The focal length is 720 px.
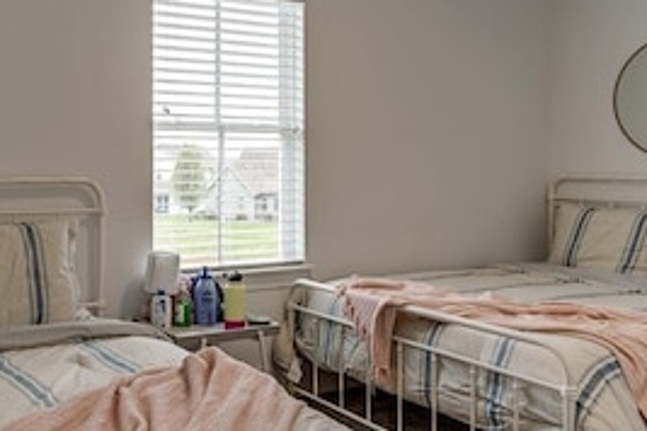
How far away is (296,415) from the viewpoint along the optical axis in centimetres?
173

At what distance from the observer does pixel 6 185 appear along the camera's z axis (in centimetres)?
273

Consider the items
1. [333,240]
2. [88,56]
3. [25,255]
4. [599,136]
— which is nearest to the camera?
[25,255]

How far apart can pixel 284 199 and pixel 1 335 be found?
5.57 ft

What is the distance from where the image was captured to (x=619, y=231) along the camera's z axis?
4206mm

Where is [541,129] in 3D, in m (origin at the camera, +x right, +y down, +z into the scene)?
(1.28, -0.54, 4.73)

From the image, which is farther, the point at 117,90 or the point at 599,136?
the point at 599,136

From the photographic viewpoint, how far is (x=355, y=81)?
12.5 ft

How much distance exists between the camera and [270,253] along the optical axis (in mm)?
3596

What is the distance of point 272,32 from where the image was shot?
3541 millimetres

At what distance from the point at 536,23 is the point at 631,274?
5.31 feet

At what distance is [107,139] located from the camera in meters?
3.00

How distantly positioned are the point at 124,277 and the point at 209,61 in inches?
42.3

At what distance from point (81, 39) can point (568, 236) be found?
9.60 feet

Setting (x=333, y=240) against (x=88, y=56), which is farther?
(x=333, y=240)

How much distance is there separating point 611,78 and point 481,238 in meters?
1.15

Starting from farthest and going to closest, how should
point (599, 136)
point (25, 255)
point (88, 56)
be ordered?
point (599, 136) > point (88, 56) > point (25, 255)

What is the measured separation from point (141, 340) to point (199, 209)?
0.99 meters

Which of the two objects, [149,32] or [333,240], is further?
[333,240]

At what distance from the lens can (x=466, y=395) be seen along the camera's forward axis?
2726 mm

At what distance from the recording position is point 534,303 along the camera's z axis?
9.99ft

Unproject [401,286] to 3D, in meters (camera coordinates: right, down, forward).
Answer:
(0.30, 0.30, 3.26)

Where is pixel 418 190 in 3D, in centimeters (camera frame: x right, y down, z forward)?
(48, -15, 412)
